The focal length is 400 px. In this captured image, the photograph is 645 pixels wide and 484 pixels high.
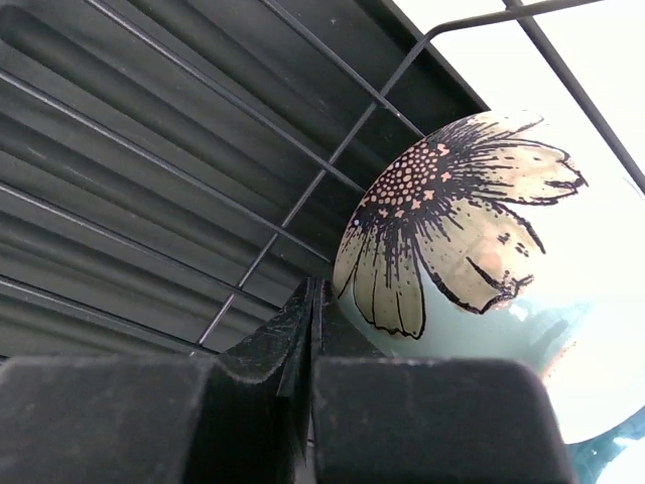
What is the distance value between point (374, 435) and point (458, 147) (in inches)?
4.39

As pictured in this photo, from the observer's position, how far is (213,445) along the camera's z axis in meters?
0.036

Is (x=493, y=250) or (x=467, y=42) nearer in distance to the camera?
(x=493, y=250)

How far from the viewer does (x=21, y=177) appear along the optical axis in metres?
0.127

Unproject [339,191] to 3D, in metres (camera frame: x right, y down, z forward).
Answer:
(0.003, -0.019, 0.159)

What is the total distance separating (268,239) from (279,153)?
0.115ft

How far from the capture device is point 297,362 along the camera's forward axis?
7.7 cm

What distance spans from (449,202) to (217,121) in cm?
8.1

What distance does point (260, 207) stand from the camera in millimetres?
151

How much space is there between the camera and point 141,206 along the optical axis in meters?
0.138

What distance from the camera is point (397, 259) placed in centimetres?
11.8

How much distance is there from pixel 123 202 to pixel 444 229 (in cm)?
10.7

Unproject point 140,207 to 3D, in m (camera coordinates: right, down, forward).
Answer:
(-0.067, -0.011, 0.138)

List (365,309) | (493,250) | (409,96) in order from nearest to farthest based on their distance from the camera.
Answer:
(493,250) → (365,309) → (409,96)

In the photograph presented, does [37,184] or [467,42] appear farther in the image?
[467,42]

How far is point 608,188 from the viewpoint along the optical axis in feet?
0.349

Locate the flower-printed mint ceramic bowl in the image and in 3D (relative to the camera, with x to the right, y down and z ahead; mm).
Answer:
[474, 232], at (39, -2, 107)

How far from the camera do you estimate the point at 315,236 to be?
0.164 metres
